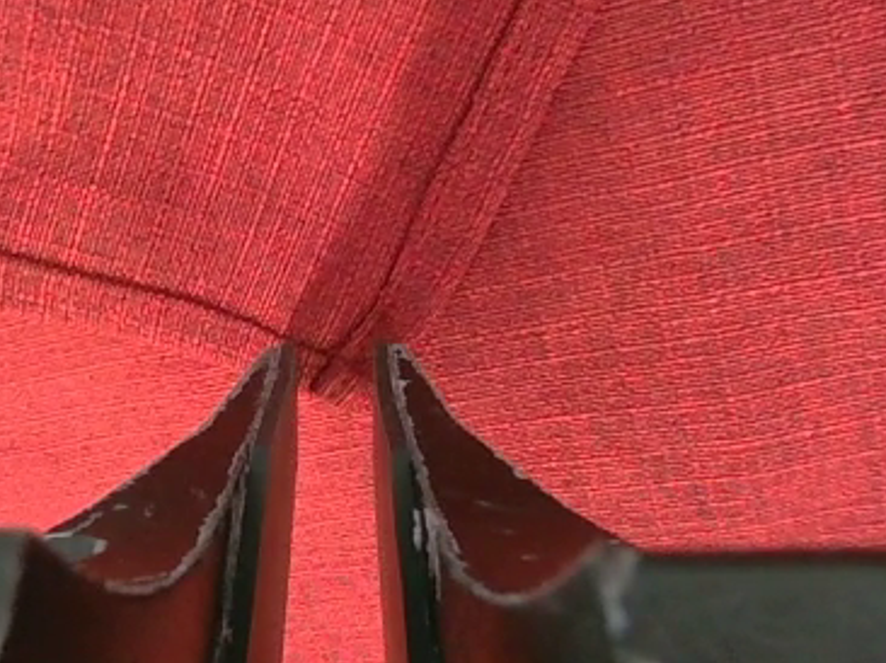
[request] Sideways distance, fingertips to the napkin at (645,30)?
[reply] Looks like 1.7 inches right.
[request] Going 0.4 inches along the direction the fingers point: short of the napkin at (645,30) still? Yes or no?
[reply] Yes.
